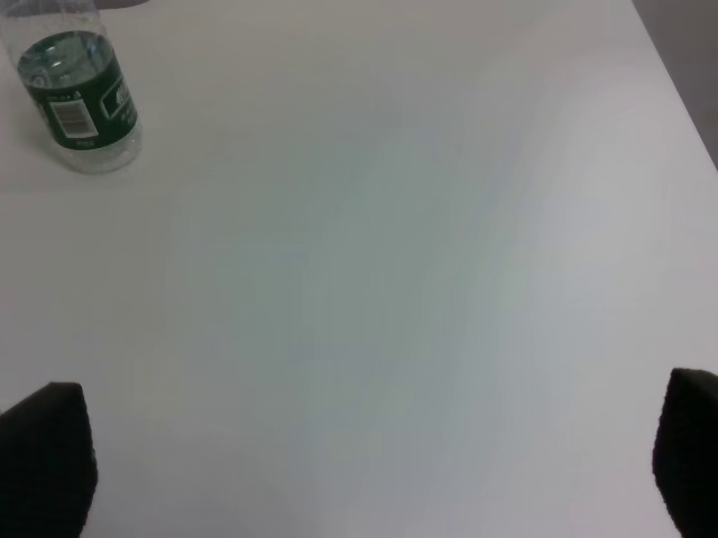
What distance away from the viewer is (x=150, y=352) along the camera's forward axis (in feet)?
1.20

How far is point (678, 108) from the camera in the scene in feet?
1.57

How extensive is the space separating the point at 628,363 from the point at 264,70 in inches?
13.15

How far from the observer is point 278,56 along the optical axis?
0.53 meters

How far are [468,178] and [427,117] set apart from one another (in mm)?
66

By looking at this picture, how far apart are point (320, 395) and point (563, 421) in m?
0.12

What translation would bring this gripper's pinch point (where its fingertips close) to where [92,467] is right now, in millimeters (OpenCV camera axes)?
(-52, 5, 4)

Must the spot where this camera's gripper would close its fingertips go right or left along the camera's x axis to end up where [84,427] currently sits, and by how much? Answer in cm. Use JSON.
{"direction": "left", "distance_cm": 5.3}

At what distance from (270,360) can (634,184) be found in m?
0.26

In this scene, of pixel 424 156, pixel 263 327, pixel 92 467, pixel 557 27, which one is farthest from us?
pixel 557 27

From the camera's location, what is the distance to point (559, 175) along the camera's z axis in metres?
0.44

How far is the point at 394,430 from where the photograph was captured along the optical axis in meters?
0.33

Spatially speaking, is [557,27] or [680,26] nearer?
[557,27]

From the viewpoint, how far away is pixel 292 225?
41.9 cm

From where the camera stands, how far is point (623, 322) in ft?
1.21

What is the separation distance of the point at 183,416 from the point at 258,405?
38mm

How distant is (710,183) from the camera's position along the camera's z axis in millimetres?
431

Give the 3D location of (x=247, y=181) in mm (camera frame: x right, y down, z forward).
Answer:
(-72, -61, 444)

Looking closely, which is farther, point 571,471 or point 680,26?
point 680,26

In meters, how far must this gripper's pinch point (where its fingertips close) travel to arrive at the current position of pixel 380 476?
0.21

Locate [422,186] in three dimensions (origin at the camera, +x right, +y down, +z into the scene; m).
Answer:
(0.042, -0.056, 0.436)

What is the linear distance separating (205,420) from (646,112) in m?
0.36

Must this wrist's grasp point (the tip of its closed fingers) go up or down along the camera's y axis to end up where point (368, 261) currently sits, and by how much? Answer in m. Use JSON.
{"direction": "up", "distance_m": 0.037}

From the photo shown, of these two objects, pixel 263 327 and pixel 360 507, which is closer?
pixel 360 507

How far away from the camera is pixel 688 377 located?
0.362 ft

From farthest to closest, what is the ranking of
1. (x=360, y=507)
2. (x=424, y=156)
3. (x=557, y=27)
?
(x=557, y=27) → (x=424, y=156) → (x=360, y=507)

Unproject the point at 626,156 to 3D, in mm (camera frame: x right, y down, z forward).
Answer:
(177, -77, 447)
